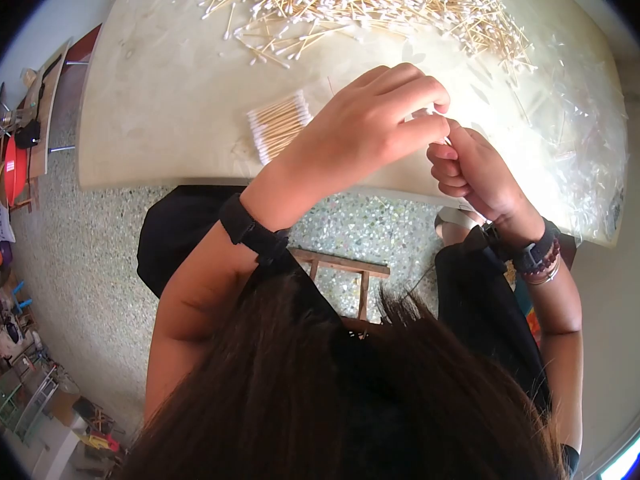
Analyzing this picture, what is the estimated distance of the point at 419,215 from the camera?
706 mm

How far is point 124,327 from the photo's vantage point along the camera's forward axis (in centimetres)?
97.9

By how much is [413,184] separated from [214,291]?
26.3 cm

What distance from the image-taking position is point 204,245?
196 mm

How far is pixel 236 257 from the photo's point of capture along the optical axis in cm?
19.0

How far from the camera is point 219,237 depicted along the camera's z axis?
0.192 meters

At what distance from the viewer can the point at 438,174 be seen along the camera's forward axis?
0.209 meters

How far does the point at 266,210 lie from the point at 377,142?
91 mm

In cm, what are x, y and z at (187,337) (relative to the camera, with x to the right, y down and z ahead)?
(-12.5, 8.9, 19.3)

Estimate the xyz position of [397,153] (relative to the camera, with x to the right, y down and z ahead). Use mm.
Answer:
(45, -51, 133)

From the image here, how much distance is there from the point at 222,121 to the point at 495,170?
0.306m

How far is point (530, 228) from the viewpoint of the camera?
15.9 centimetres

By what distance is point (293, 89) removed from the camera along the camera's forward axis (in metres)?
0.255

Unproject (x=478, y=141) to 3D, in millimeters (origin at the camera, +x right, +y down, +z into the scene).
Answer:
(137, -87, 168)

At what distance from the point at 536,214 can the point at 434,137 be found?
0.443 ft

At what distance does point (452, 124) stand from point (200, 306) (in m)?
0.266

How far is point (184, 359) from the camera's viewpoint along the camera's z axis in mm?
193
